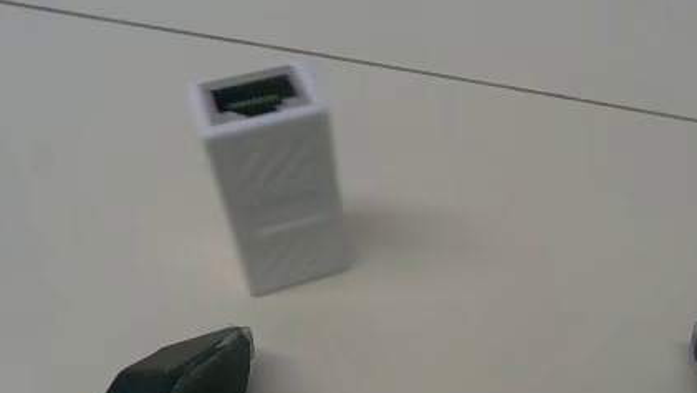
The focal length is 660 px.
> How wide should I open the fingers to get around the white coupler?
1.7 centimeters
